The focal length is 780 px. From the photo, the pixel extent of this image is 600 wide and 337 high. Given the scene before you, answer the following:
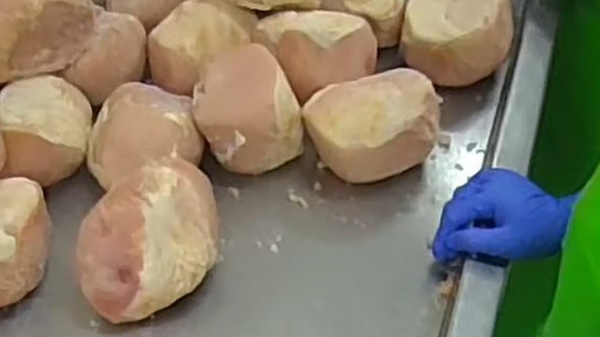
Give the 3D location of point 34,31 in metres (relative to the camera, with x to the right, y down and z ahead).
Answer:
(-0.269, -0.139, 0.777)

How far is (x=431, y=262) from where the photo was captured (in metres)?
0.743

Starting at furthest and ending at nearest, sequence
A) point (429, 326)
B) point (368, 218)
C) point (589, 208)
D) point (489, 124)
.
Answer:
1. point (489, 124)
2. point (368, 218)
3. point (429, 326)
4. point (589, 208)

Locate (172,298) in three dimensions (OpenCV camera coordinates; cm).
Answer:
(-11.5, 11.7, 68.7)

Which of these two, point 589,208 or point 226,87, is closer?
point 589,208

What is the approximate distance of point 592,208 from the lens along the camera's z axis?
518 mm

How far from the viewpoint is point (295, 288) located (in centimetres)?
73.5

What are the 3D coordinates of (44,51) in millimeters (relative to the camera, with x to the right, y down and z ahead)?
(-269, -123, 809)

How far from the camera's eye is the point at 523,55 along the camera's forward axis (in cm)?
90.2

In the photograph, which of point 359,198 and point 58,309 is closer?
point 58,309

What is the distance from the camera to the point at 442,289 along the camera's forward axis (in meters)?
0.719

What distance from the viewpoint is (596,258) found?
19.70 inches

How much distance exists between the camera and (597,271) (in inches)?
19.64

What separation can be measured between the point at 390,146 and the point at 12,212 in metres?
0.363

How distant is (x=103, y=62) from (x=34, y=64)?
77 mm

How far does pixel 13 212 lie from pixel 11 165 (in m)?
0.082

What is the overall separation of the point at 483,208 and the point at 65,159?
1.348 feet

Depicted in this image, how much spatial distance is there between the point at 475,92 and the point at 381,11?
0.144 meters

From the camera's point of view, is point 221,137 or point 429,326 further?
point 221,137

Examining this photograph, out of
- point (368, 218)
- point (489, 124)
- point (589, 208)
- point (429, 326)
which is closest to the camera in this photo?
point (589, 208)

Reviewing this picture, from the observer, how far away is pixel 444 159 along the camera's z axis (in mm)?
842

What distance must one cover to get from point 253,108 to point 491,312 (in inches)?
11.58

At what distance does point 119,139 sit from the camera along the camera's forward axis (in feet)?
2.520
